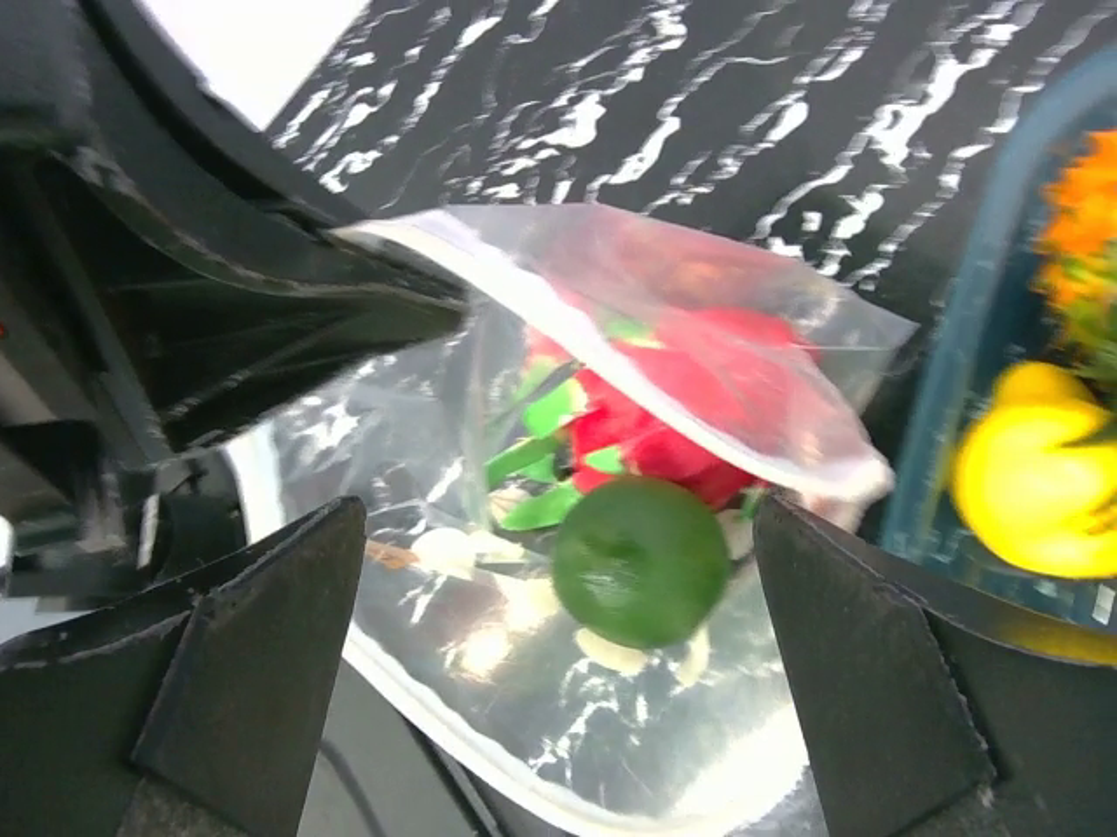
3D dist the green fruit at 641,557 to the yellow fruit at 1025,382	17.7 cm.
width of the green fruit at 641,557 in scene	6.5 cm.
